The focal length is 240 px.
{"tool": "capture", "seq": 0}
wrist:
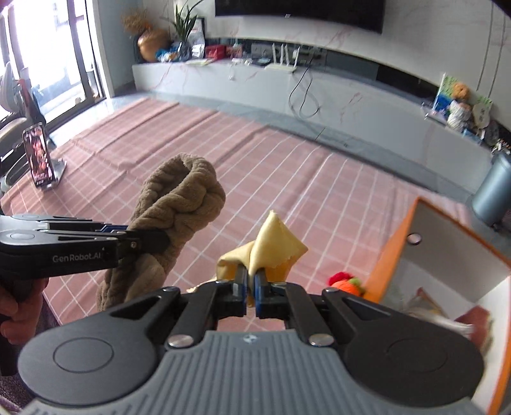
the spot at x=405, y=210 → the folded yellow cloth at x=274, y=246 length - 38.0 cm
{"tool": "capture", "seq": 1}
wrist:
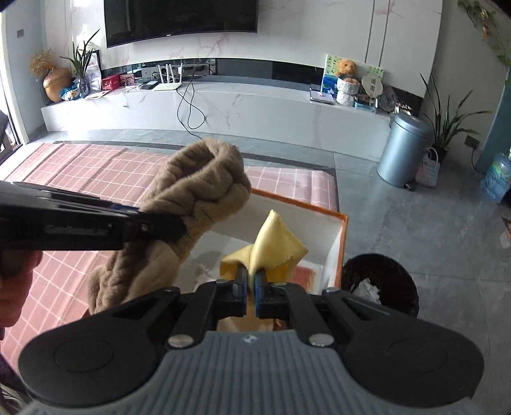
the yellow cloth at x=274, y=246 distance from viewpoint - 14.3 cm
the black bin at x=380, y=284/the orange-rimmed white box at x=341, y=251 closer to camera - the orange-rimmed white box
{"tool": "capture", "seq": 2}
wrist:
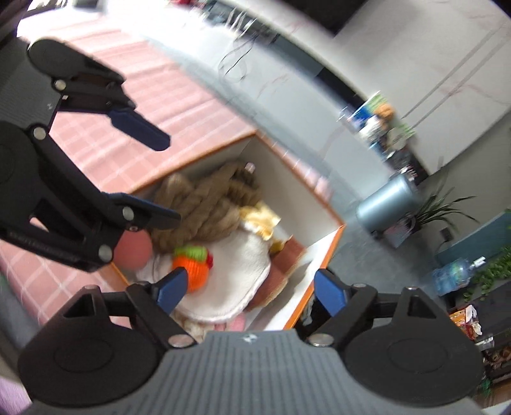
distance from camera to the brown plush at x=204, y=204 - 28.2 cm
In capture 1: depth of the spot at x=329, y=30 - 109.6 cm
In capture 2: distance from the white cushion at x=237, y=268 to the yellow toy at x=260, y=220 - 6.6 cm
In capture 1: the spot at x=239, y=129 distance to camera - 147.9 cm
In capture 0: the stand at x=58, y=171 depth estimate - 47.5 cm
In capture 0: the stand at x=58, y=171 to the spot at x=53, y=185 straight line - 5.6 cm
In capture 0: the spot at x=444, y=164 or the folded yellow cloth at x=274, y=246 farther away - the spot at x=444, y=164
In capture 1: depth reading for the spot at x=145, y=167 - 54.0 cm
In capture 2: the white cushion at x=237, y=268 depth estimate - 27.9 cm
